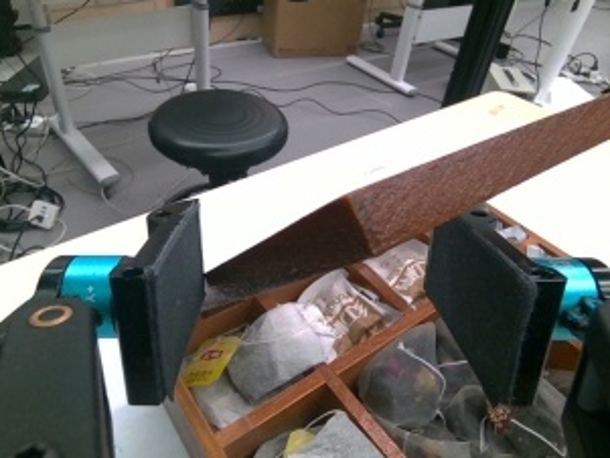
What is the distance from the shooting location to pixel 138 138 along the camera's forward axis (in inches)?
68.23

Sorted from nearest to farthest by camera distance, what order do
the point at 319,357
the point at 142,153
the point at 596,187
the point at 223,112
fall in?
the point at 319,357
the point at 596,187
the point at 223,112
the point at 142,153

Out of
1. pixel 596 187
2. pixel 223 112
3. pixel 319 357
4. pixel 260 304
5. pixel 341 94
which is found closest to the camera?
pixel 319 357

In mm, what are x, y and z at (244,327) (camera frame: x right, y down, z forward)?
(-34, 54, 239)

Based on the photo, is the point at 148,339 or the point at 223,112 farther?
the point at 223,112

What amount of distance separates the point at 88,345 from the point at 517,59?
3112 mm

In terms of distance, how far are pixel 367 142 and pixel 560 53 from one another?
1895 millimetres

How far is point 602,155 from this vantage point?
0.537 m

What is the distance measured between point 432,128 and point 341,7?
2175 mm

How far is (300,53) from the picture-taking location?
2.553 meters

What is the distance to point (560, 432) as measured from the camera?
20.6 centimetres

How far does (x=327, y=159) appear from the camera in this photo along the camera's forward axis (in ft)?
1.616

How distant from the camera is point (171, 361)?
0.081 metres

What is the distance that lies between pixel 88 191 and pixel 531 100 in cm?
196.4

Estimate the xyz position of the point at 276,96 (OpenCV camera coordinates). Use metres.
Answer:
(-0.143, -0.646, 2.135)

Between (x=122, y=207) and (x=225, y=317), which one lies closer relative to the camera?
(x=225, y=317)

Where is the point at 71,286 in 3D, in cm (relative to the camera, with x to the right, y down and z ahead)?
(-4.2, 1.0, 7.6)

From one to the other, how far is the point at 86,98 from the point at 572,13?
2063 mm

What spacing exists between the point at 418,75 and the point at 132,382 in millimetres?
2663

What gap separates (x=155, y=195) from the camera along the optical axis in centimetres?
147.4

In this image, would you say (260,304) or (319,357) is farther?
(260,304)

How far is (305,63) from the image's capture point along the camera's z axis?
97.87 inches

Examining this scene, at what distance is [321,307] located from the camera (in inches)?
10.17
